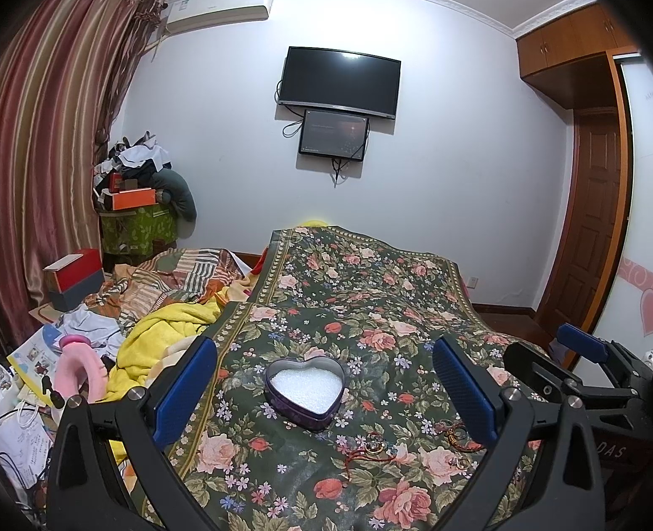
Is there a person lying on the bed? No, nobody is lying on the bed.
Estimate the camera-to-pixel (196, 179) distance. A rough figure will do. 156 centimeters
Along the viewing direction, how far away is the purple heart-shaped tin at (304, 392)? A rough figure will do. 28 centimeters
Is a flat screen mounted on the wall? Yes, a flat screen is mounted on the wall.
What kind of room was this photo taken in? A bedroom
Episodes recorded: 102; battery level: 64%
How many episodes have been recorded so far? 102 episodes
